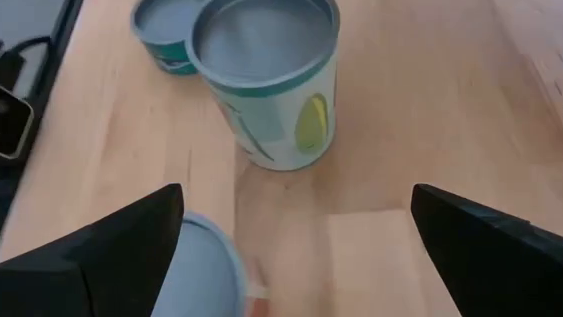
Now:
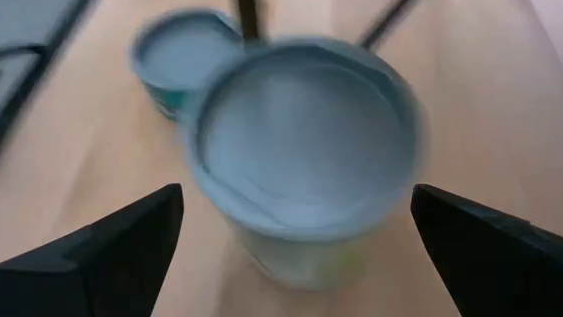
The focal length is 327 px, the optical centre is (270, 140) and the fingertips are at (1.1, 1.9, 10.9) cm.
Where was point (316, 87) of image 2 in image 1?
[275, 11]
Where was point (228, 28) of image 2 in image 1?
out of view
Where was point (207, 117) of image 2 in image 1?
[199, 43]
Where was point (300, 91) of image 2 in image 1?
[264, 16]
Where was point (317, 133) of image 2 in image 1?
[278, 38]
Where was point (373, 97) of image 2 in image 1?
[314, 12]
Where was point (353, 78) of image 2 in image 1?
out of view
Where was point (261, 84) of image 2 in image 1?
[234, 13]
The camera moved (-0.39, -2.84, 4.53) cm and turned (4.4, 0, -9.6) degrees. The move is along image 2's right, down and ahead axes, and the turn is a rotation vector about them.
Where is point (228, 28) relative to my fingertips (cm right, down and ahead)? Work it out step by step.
In image 1: out of view, so can't triangulate
Estimated depth ≈ 18.6 cm
Right of the camera = (x - centre x) * depth / focal length = (228 - 270) * 18.6 / 327 = -2.4 cm
Down from the camera = (y - centre y) * depth / focal length = (28 - 140) * 18.6 / 327 = -6.4 cm
Offset = (right, down, depth) - fingertips = (-2.4, -6.4, 18.6) - (1.1, 1.9, 10.9) = (-3.5, -8.3, 7.7) cm
Is that point where the fingertips would close? no
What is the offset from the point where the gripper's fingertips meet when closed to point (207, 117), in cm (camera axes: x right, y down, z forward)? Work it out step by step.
In image 1: (199, 43)
Lens distortion: small
With the camera's turn undone = (199, 43) rotated by (-4.4, 0, 9.6) degrees = (215, 59)
Parallax in y = 59 - 117 = -58 px
Pixels from centre = 59 - 140 = -81 px
Depth = (focal length * move down - pixels from centre * move ahead) / parallax = (327 * (-2.84) - (-81) * 4.53) / (-58) = (-928.68 - (-366.93)) / (-58) = -561.75 / (-58) = 9.7 cm
Right of the camera = (x - centre x) * depth / focal length = (207 - 270) * 9.7 / 327 = -1.9 cm
Down from the camera = (y - centre y) * depth / focal length = (117 - 140) * 9.7 / 327 = -0.7 cm
Offset = (right, down, depth) - fingertips = (-1.9, -0.7, 9.7) - (1.1, 1.9, 10.9) = (-3.0, -2.6, -1.2) cm
Is that point where the fingertips would close? no
